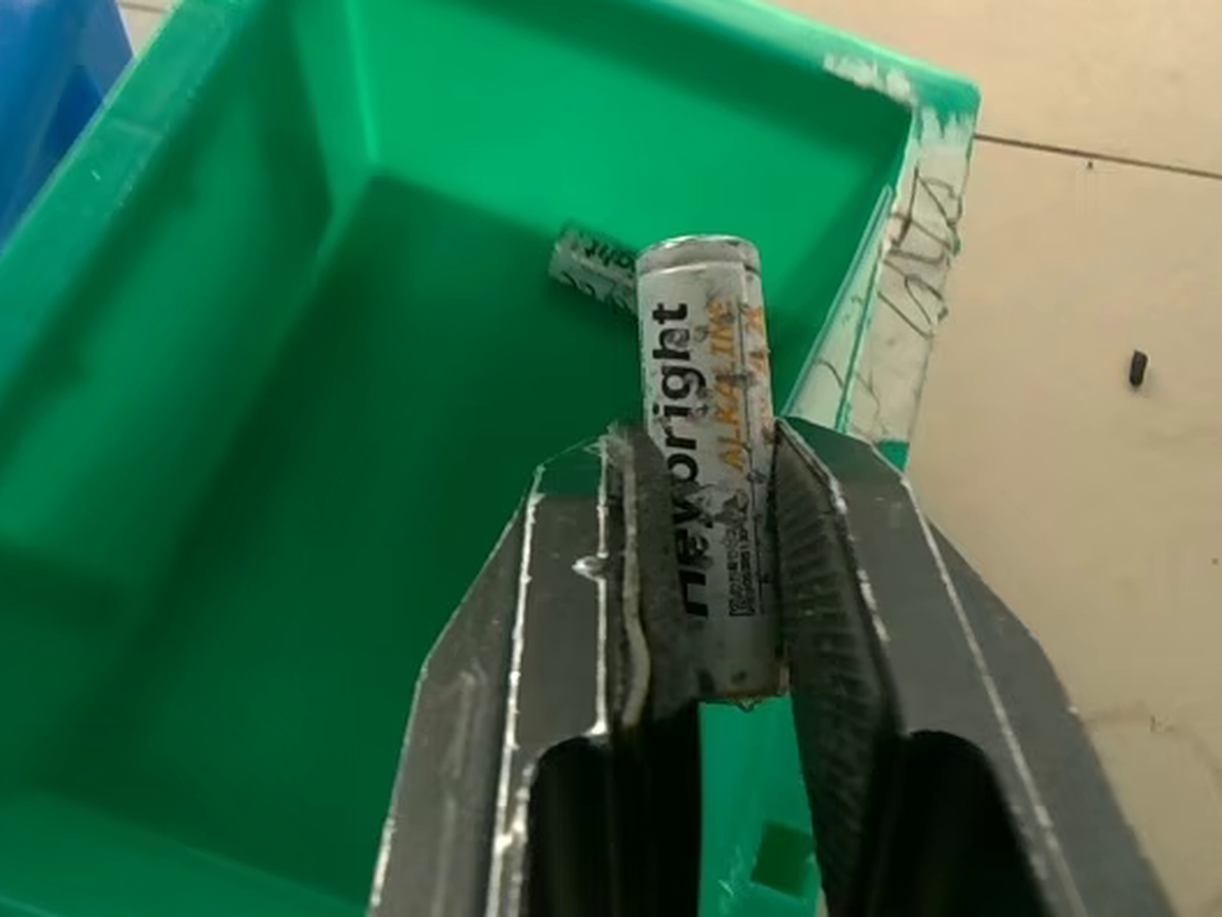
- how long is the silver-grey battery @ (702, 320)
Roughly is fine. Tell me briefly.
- 2 inches end to end.
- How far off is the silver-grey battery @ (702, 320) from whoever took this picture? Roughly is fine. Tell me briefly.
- Its depth is about 4 inches.
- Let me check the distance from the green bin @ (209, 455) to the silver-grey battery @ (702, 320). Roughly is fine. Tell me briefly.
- About 5 inches apart.
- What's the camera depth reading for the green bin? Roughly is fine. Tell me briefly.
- Close to 7 inches.
